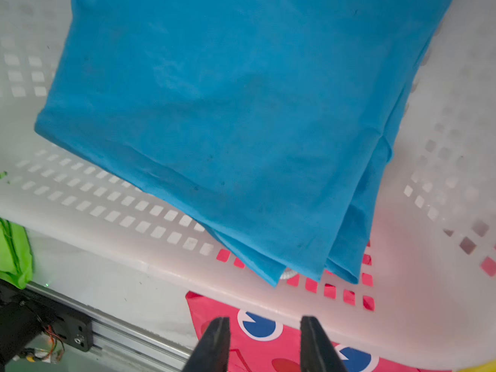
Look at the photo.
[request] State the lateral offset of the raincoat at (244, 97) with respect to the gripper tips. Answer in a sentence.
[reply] To be in line with the raincoat at (244, 97), the fingertips should slide 1.4 centimeters to the left.
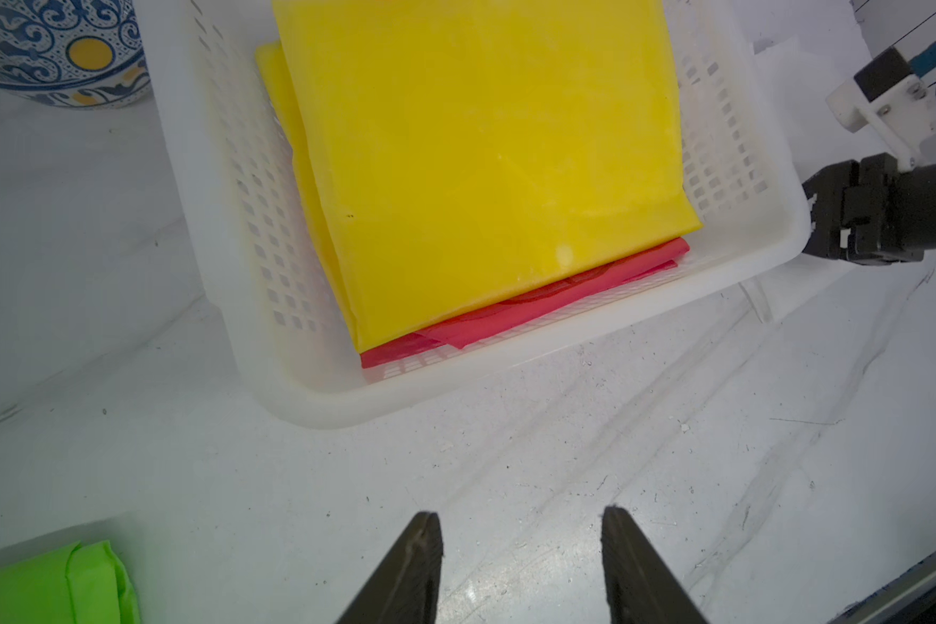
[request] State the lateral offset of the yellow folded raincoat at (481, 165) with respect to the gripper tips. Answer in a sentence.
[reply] To be in line with the yellow folded raincoat at (481, 165), the fingertips should slide 1.4 centimeters to the left.
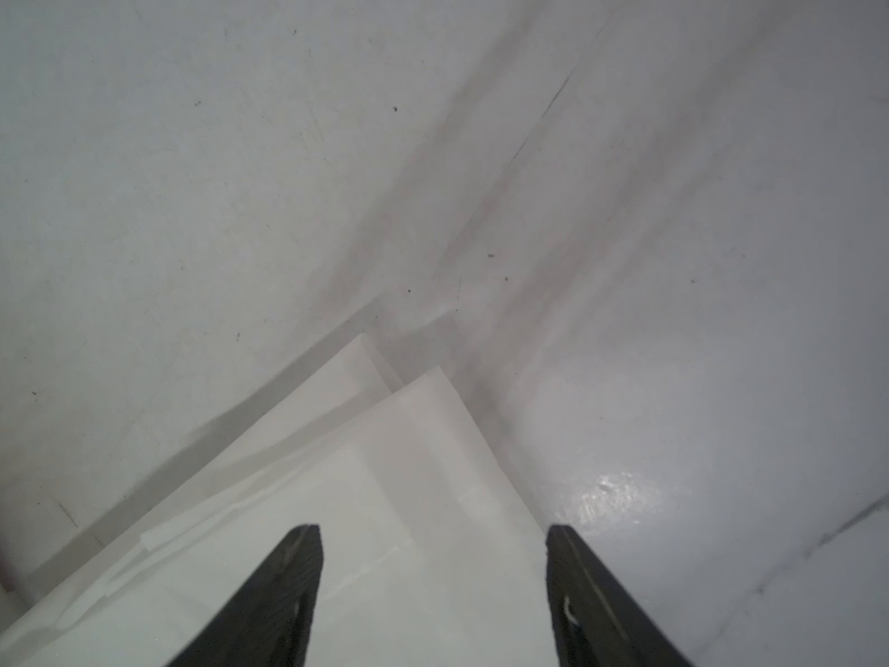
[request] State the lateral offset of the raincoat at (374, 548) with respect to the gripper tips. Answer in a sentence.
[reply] To be in line with the raincoat at (374, 548), the fingertips should slide 2.7 centimeters to the left.
